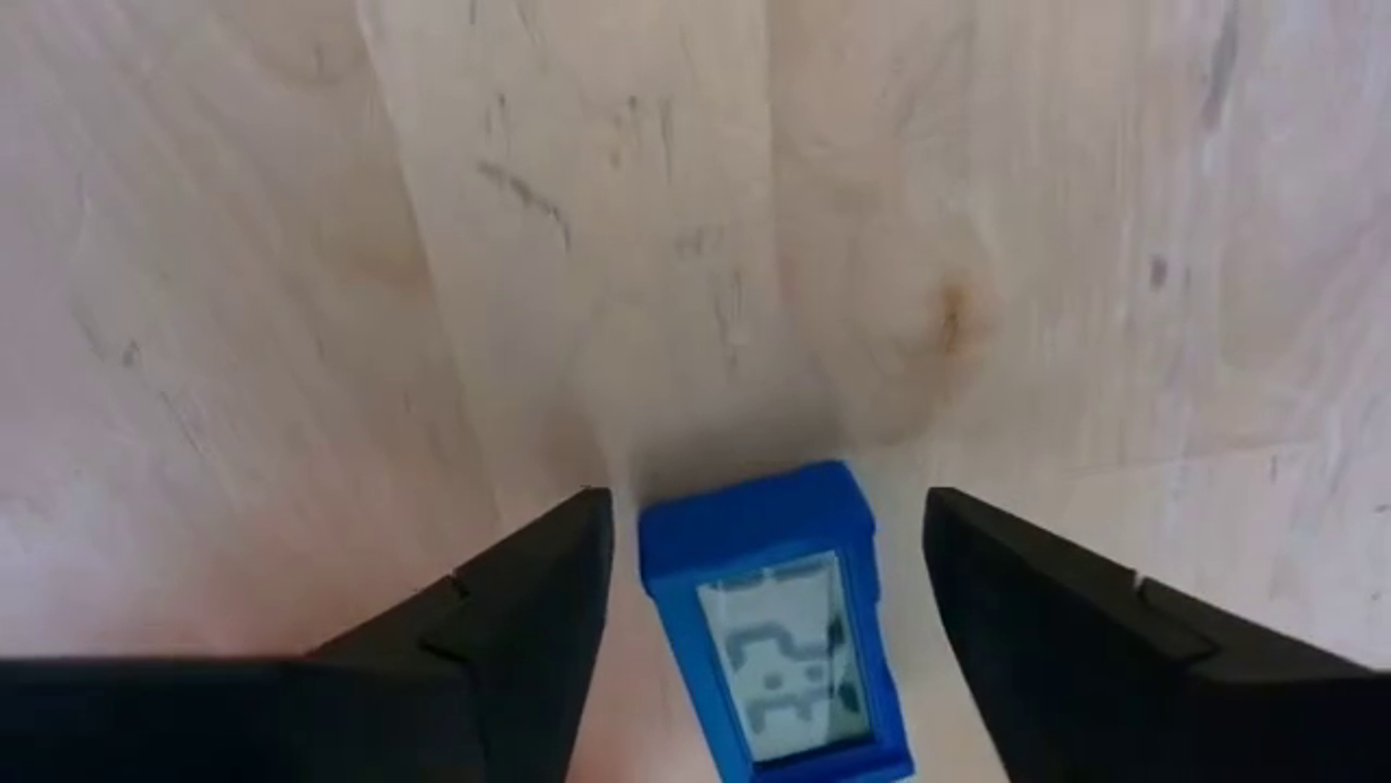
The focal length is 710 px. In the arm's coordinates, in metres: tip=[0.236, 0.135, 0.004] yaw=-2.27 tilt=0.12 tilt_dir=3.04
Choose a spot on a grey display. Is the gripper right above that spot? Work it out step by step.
Grey display: at (774, 631)
Where the gripper would land: (766, 514)
Error right in the picture ≈ 0.001 m
Error up in the picture ≈ -0.018 m
Picture right, in the arm's axes = (cos(yaw), sin(yaw)) = (cos(-2.27), sin(-2.27)) = (-0.644, -0.765)
Picture up, in the arm's axes = (-sin(yaw), cos(yaw)) = (0.765, -0.644)
Move = error right · picture right + error up · picture up = 0.001 · (-0.644, -0.765) + (-0.018) · (0.765, -0.644) = (-0.014, 0.011) m
Goal = tip + move = (0.236, 0.135) + (-0.014, 0.011) = (0.222, 0.146) m
Length of the move = √((-0.014)² + 0.011²) = 0.018 m
Lined up (within 0.02 m)? 0.018 < 0.02, so yes
